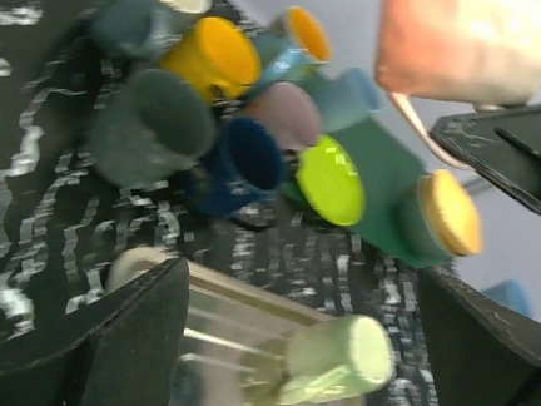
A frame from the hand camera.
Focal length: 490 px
distance camera to the point at [185, 338]: 46.2 cm
distance camera to the point at [346, 58]: 84.1 cm
distance camera to the point at [192, 52]: 51.8 cm
distance camera to the point at [39, 271]: 39.5 cm
distance camera to the point at [435, 337]: 12.9 cm
